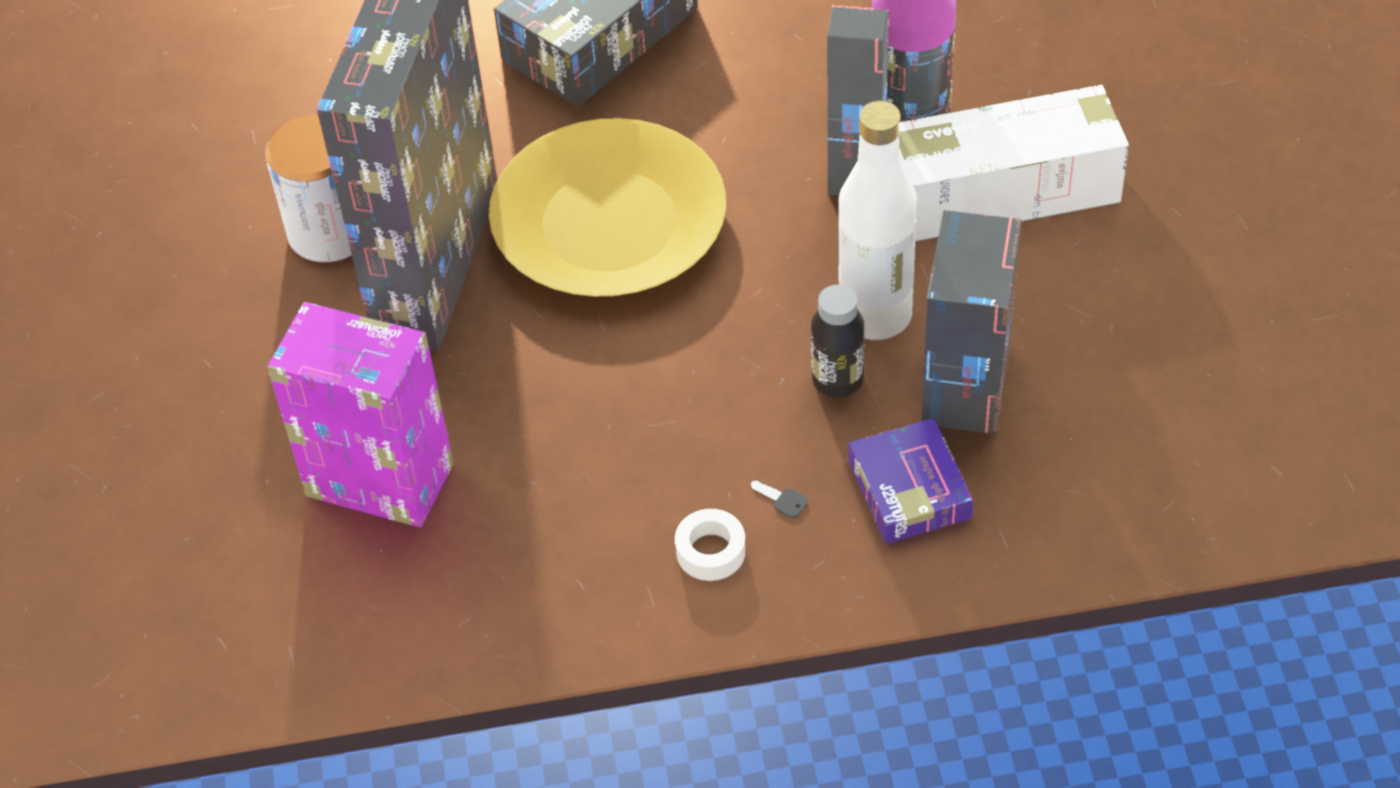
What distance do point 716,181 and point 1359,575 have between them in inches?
24.53

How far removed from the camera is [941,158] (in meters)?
1.998

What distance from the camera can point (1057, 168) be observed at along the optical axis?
6.571ft

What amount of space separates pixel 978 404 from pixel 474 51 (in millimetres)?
498

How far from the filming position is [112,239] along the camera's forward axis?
2.080 m

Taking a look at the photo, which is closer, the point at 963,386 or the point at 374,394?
the point at 374,394

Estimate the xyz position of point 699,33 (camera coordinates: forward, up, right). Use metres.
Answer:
(2.202, 0.328, 0.000)

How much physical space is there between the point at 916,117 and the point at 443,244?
1.391 feet

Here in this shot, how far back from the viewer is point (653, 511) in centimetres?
188.2

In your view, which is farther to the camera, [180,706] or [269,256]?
[269,256]

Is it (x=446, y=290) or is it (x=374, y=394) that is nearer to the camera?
(x=374, y=394)

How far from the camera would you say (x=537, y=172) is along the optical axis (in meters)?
2.087

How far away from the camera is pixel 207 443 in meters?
1.941

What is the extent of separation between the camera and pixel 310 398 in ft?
5.864

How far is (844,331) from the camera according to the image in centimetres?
188.2

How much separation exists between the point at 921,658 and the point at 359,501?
43.01 inches

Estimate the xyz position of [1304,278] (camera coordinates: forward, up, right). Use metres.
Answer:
(1.995, 0.095, 0.499)
